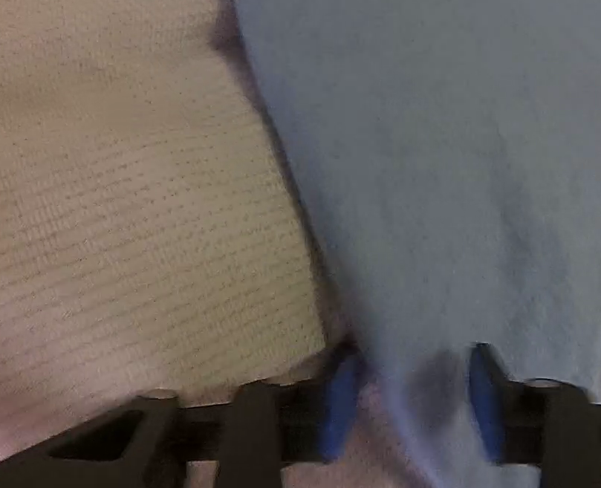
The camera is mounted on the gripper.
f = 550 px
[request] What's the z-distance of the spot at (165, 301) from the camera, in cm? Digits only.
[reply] 12.7
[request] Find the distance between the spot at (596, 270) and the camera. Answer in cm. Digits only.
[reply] 19.9
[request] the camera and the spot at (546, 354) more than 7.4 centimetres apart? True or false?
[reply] true
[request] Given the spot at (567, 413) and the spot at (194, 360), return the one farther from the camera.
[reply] spot at (194, 360)
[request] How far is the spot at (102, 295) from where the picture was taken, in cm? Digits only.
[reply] 12.1
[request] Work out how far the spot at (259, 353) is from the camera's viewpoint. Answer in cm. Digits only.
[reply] 13.8
